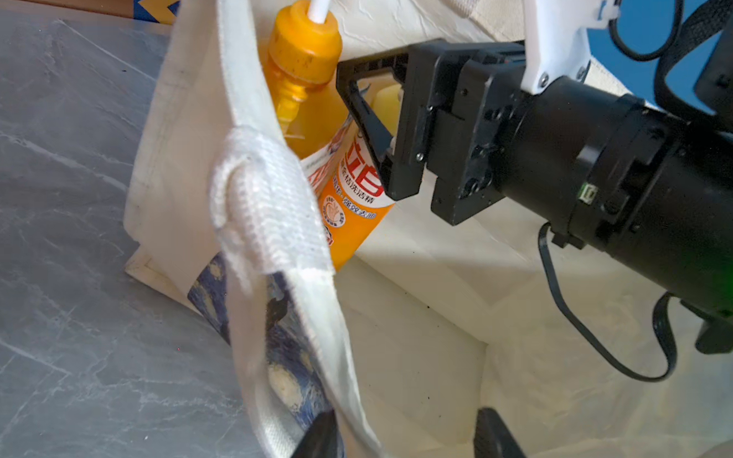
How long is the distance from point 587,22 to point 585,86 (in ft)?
0.08

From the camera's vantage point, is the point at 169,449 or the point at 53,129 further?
the point at 53,129

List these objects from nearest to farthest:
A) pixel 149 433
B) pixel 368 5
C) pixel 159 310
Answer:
pixel 368 5, pixel 149 433, pixel 159 310

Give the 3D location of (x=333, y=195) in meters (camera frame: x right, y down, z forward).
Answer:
(-0.022, -0.022, 0.260)

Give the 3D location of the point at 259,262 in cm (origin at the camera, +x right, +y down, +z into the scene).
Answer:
(-2.4, 0.7, 8.8)

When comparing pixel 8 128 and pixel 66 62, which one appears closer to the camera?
pixel 8 128

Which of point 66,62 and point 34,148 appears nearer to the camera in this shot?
point 34,148

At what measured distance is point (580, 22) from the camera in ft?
0.47

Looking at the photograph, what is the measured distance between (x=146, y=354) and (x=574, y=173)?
1.012 ft

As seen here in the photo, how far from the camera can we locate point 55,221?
12.36 inches

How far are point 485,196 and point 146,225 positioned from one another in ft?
0.69

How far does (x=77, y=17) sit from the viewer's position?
406 mm

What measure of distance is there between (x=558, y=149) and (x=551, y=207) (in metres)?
0.02

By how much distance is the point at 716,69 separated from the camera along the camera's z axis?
0.11 meters

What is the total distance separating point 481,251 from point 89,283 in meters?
0.32

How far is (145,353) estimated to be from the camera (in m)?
0.30

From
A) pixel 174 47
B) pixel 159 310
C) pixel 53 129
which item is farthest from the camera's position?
pixel 53 129

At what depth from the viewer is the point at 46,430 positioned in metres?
0.26

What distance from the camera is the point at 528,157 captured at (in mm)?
153

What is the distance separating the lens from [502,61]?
0.497 ft

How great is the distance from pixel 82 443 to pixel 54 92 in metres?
0.28

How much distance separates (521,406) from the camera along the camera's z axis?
362 mm

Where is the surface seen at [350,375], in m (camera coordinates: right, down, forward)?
(-0.003, 0.032, 0.090)
